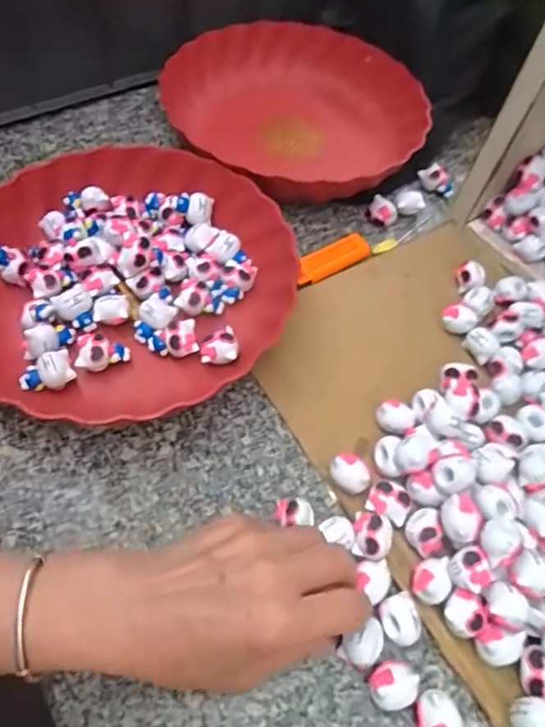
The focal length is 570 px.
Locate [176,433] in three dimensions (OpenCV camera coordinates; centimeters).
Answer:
(-6.6, 4.7, 39.4)

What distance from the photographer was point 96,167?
462mm

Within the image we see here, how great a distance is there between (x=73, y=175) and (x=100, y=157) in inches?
1.04

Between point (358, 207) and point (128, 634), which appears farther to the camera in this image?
point (358, 207)

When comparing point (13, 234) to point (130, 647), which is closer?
point (130, 647)

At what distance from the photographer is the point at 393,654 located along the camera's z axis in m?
0.334

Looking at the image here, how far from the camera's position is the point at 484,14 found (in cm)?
51.1

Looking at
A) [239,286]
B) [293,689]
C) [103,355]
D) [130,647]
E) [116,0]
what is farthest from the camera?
[116,0]

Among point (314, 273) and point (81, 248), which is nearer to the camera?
point (81, 248)

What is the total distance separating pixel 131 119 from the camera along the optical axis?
0.560 metres

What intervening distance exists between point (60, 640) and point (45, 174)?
341 millimetres

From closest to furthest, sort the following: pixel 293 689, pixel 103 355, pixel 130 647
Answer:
pixel 130 647, pixel 293 689, pixel 103 355

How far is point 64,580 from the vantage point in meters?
0.285

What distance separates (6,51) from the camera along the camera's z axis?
21.73 inches

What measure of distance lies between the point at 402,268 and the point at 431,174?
0.114 meters

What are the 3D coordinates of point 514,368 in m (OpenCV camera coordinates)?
(0.171, 0.003, 0.405)

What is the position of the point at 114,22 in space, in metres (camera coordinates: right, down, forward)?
(-0.155, -0.334, 0.545)

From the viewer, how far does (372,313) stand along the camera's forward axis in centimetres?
47.0

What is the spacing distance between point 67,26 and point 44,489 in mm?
434

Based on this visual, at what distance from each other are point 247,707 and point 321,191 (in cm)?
37.1

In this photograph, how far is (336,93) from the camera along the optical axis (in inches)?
23.33

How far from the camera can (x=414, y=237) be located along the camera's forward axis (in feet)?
1.652

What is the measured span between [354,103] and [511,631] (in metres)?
0.502
